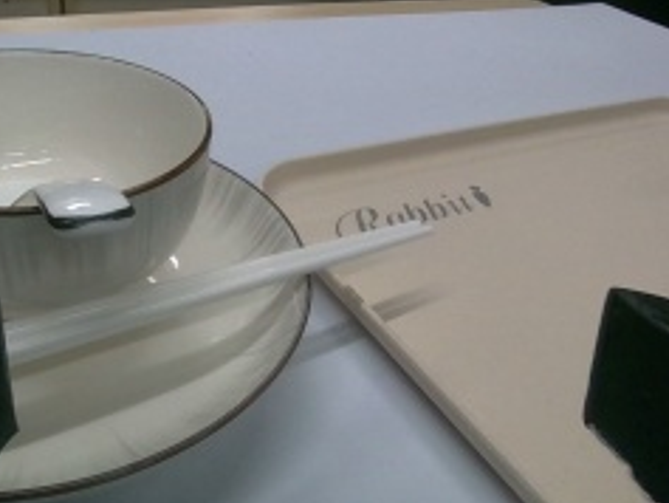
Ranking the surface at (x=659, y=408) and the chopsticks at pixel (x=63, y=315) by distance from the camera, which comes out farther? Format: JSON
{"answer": "chopsticks at pixel (x=63, y=315)"}
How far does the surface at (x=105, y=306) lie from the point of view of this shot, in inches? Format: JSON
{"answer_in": 6.8}
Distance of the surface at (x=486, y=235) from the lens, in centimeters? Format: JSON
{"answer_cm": 31.1}
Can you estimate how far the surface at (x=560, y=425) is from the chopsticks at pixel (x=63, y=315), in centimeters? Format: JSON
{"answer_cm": 17.0}
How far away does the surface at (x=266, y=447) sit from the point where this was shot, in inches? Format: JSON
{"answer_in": 7.4}
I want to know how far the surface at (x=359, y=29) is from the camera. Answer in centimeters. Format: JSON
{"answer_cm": 54.2}
